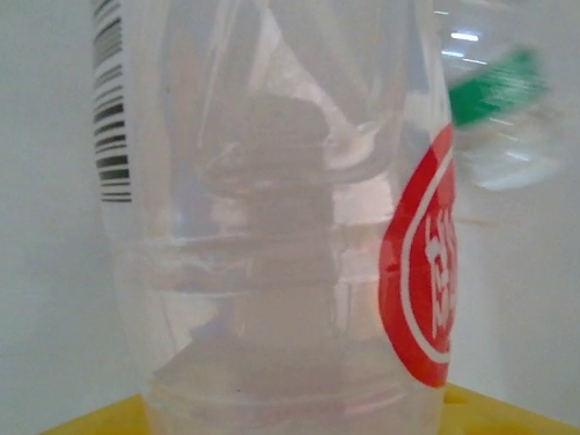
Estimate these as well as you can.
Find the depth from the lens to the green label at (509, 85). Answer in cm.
~17.3 centimeters

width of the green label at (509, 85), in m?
~0.019 meters

